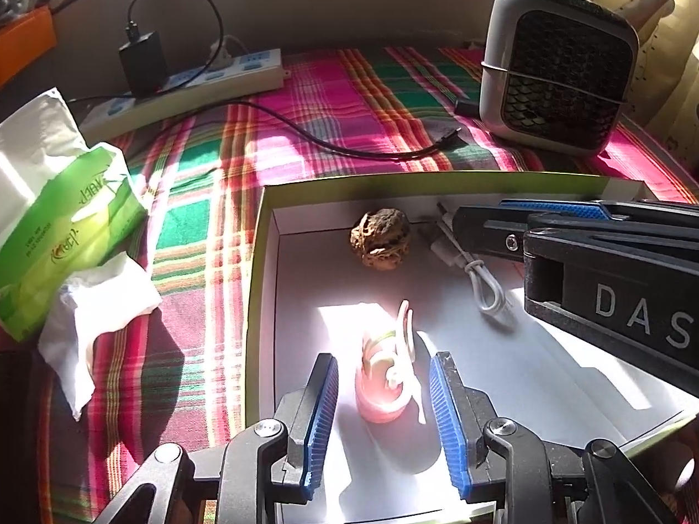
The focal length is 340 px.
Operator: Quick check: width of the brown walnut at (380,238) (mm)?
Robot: 27
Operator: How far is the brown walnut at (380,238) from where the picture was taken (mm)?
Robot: 146
